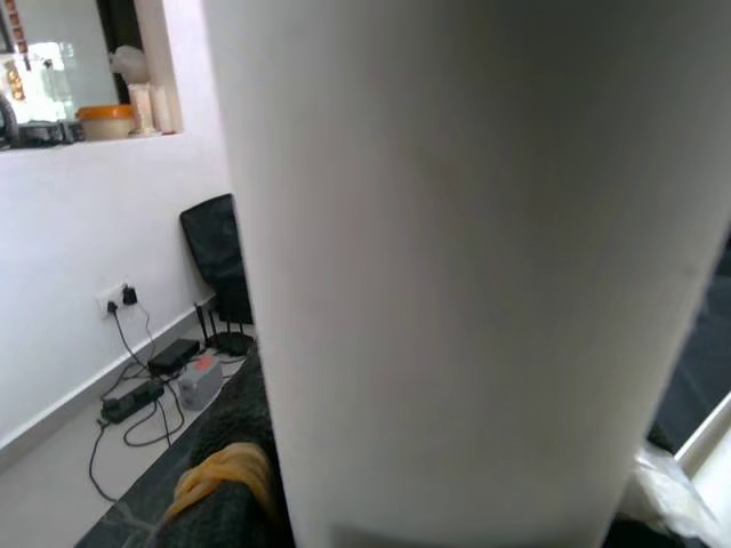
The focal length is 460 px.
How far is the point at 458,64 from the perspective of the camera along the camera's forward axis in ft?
0.128

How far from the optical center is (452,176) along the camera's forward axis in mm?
43

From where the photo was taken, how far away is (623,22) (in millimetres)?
36

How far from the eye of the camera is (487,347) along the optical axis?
0.163 ft

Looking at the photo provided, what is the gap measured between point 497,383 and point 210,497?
4.1 centimetres

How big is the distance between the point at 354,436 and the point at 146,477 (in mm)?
335

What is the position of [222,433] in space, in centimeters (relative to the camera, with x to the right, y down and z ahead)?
(-2.2, 2.5, 6.9)

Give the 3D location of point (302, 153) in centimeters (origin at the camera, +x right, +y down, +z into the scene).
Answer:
(-0.7, -1.1, 4.6)

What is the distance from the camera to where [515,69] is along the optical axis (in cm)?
3.8

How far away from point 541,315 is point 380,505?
0.111 feet

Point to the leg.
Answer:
(457, 264)

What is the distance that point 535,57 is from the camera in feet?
0.124

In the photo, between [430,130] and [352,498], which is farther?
[352,498]

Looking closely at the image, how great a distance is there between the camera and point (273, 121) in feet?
0.150

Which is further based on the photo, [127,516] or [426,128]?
[127,516]

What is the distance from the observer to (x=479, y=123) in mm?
40

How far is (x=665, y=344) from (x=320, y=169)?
4.2 centimetres
